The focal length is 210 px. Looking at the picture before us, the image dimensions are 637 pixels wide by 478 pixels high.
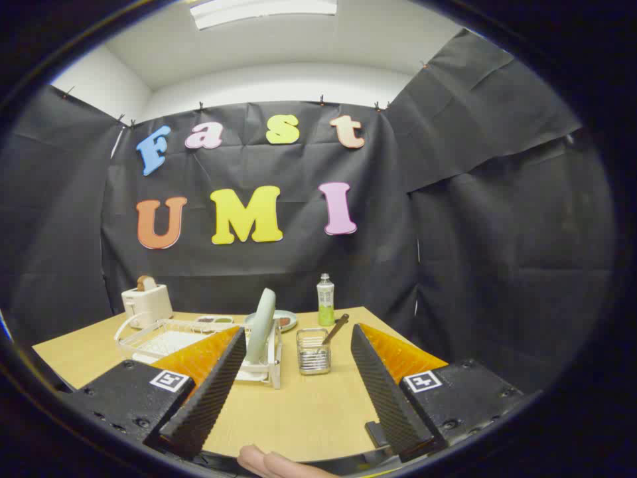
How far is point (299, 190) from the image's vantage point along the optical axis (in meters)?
1.07

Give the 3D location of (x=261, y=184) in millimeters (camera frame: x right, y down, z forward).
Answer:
(-289, -319, 1033)

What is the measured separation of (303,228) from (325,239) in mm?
126

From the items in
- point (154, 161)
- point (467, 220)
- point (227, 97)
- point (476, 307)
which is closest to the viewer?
point (476, 307)

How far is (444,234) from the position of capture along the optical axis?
0.88 metres

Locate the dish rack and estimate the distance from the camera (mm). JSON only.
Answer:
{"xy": [163, 338], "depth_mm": 459}

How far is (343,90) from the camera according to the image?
1.18 meters

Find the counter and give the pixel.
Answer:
[296, 418]

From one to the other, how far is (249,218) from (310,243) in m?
0.33

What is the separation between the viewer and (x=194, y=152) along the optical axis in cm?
96.7

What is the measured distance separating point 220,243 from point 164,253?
0.33m

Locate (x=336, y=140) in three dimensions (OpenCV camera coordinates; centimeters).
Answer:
(11.3, -66.3, 113.0)

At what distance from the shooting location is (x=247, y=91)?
3.544 feet

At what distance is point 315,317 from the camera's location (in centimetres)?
83.4

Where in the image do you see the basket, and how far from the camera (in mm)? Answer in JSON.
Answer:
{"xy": [314, 352], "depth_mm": 407}

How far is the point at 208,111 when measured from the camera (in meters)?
1.00

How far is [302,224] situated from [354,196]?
319 mm

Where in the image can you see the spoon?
(336, 327)

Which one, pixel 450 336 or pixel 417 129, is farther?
pixel 417 129

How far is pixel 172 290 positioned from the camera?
874mm

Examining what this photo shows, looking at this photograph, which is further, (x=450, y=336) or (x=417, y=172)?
(x=417, y=172)

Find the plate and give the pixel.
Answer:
(261, 325)
